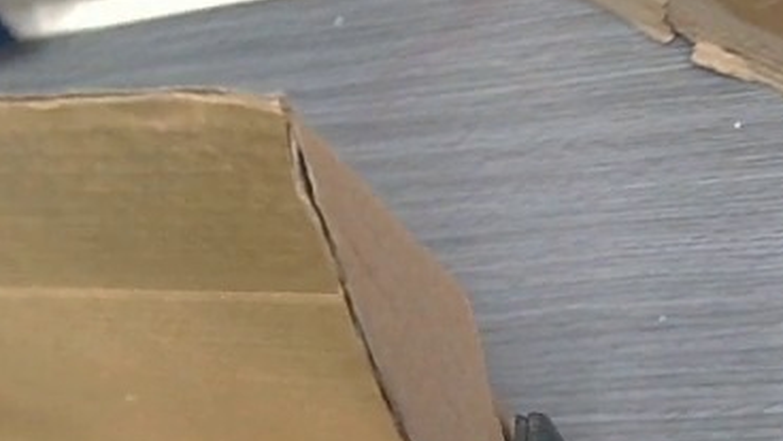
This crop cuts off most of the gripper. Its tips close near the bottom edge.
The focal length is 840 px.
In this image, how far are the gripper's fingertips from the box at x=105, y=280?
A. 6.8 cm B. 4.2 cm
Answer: A
